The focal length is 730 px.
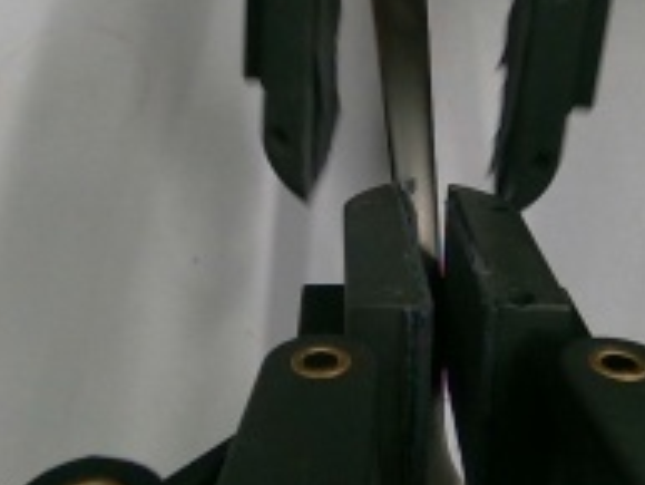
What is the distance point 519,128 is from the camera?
0.372ft

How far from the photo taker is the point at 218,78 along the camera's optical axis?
19.2 cm

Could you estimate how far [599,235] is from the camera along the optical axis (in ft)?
0.580

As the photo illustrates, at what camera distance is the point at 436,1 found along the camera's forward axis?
0.206 meters

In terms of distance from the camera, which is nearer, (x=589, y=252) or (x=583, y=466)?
(x=583, y=466)

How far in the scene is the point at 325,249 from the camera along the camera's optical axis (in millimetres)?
174

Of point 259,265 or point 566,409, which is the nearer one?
point 566,409

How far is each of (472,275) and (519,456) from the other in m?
0.020

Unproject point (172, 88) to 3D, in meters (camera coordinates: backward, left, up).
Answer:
(-0.191, 0.039, 0.040)

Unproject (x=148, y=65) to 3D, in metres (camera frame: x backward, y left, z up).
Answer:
(-0.193, 0.046, 0.047)

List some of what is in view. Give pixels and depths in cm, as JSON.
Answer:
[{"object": "slim metal utensil handle", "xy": [399, 51], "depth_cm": 13.4}]

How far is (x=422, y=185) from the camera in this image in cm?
12.0

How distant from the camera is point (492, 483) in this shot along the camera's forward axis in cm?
7.8

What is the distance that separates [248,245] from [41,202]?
0.051m

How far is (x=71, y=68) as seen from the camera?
192mm

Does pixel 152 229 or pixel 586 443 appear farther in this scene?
pixel 152 229

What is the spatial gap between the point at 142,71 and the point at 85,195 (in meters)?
0.038

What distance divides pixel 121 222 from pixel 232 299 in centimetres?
3.3
